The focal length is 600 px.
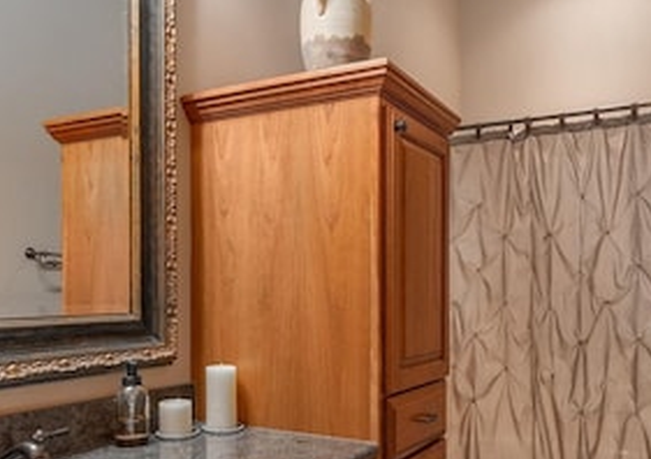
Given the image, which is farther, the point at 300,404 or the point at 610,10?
the point at 610,10

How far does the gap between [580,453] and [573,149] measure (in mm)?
1264

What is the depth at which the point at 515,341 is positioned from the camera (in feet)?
8.09

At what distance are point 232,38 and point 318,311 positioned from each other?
88cm

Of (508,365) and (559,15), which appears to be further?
(559,15)

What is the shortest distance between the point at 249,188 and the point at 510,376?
4.96ft

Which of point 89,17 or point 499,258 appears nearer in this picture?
point 89,17

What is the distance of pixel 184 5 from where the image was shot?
5.63ft

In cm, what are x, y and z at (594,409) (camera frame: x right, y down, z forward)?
(111, 74, 227)

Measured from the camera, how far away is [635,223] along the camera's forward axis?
2.30 metres

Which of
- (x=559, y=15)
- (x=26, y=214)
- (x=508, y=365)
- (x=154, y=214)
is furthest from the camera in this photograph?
(x=559, y=15)

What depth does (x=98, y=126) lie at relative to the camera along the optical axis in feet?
4.86

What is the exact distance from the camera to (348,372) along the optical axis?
1400mm

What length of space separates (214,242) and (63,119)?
44 cm

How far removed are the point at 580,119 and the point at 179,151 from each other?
6.24ft

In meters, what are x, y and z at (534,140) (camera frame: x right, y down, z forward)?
(0.90, -0.36, 2.55)

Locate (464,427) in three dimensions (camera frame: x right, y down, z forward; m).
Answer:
(0.63, 0.89, 2.52)

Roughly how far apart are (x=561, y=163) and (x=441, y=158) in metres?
0.97

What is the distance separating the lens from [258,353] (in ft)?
5.02

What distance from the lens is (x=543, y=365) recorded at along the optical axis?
240 centimetres

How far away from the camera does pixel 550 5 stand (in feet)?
10.0

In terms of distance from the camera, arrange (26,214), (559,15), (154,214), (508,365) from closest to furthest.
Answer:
(26,214) → (154,214) → (508,365) → (559,15)

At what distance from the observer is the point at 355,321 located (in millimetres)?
1406
